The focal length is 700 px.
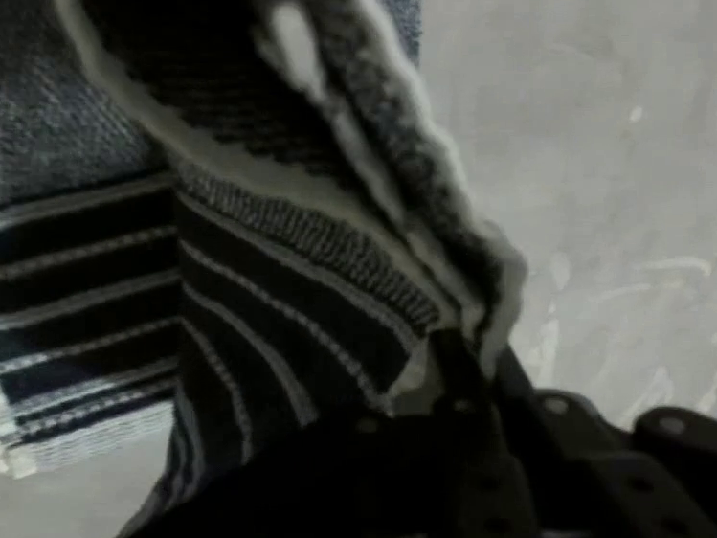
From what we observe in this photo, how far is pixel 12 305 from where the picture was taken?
26.5 centimetres

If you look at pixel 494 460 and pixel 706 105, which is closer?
pixel 494 460

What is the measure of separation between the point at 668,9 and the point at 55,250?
304 millimetres

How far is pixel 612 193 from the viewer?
15.25 inches

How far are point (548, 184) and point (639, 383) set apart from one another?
0.591 ft

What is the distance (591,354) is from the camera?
0.436m

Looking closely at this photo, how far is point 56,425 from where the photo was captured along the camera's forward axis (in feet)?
0.971

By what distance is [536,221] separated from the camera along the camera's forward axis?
37.3cm

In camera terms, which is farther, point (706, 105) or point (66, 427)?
point (706, 105)

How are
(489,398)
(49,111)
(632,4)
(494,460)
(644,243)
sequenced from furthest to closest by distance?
(644,243)
(632,4)
(49,111)
(489,398)
(494,460)

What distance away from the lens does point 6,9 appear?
8.96 inches

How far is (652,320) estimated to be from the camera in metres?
0.446

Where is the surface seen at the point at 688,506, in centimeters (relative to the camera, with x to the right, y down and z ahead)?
(4.4, 3.2, 9.3)

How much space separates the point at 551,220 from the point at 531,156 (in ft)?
0.137

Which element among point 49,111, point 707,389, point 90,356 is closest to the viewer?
point 49,111

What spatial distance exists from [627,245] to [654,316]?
0.064m

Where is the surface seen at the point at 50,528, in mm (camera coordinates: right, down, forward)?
(-146, 123, 325)

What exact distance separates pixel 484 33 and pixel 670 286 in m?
0.218

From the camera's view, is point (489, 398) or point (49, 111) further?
point (49, 111)

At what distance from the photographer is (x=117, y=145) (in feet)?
0.836

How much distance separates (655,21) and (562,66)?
55 millimetres

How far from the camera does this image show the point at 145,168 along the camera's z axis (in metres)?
0.261

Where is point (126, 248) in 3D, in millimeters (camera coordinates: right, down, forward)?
(-90, -8, 271)
